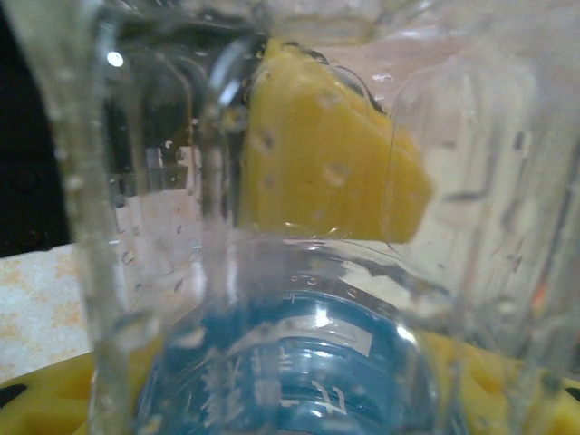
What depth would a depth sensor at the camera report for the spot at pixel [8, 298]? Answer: About 58.5 cm.
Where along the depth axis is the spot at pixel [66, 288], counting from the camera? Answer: About 63.4 cm.
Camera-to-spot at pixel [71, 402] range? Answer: About 5.9 cm.
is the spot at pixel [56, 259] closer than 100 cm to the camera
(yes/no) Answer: Yes.
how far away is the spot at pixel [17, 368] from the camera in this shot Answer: About 61.2 cm.
